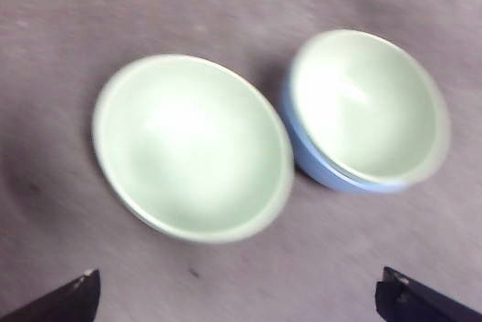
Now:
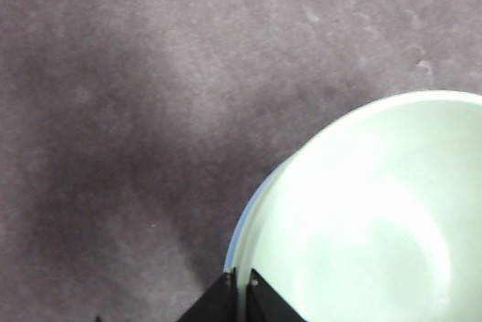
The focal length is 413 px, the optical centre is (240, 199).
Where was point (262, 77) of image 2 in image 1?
[289, 40]
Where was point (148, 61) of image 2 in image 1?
[232, 22]
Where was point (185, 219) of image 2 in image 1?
hidden
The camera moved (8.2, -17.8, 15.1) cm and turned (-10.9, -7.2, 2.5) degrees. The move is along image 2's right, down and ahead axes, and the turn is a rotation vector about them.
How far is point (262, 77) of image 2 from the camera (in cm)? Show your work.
Match in image 1: (289, 40)
Lens distortion: small
With the camera's turn undone = (289, 40) rotated by (10.9, 7.2, -2.5) degrees = (341, -68)
Parallax in y = -68 − 77 = -145 px
Pixels from centre = -68 − 199 = -267 px
Depth = (focal length × move down − pixels from centre × move ahead) ÷ parallax = (413 × (-17.8) − (-267) × 15.1) ÷ (-145) = (-7351.4 − (-4031.7)) ÷ (-145) = -3319.7 ÷ (-145) = 22.9 cm
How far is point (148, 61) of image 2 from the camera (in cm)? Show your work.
Match in image 1: (232, 22)
Lens distortion: small
With the camera's turn undone = (232, 22) rotated by (10.9, 7.2, -2.5) degrees = (276, -82)
Parallax in y = -82 − 61 = -143 px
Pixels from centre = -82 − 199 = -281 px
Depth = (focal length × move down − pixels from centre × move ahead) ÷ parallax = (413 × (-17.8) − (-281) × 15.1) ÷ (-143) = (-7351.4 − (-4243.1)) ÷ (-143) = -3108.3 ÷ (-143) = 21.7 cm
